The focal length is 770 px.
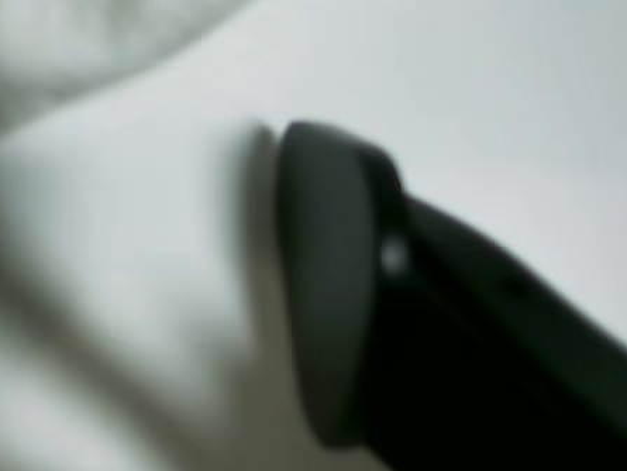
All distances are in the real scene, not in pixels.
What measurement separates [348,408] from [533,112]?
0.059 metres

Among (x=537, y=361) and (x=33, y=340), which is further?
(x=33, y=340)

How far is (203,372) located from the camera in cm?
11.9

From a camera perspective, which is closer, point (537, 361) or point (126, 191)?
point (537, 361)

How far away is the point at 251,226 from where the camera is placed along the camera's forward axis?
12.1 cm

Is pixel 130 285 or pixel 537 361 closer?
pixel 537 361

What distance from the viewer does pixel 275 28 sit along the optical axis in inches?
4.80

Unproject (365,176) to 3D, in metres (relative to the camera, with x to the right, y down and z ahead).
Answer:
(0.005, -0.006, 0.088)

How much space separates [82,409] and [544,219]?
0.075 m

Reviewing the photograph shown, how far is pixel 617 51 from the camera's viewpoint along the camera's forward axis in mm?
129

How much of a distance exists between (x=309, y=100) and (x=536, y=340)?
0.060m

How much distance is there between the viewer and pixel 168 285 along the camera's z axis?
0.388ft

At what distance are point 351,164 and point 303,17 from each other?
0.137 feet

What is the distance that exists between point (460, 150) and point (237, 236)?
36 millimetres

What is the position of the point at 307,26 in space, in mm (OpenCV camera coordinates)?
(-2, -32, 123)

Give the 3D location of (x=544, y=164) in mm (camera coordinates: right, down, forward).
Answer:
(33, -11, 127)

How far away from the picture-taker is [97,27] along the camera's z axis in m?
0.110

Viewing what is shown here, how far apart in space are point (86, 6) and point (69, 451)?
0.068 metres

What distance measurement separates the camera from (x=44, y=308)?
0.379 feet

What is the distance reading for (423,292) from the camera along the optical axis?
8.3 cm

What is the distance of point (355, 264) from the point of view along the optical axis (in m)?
0.088
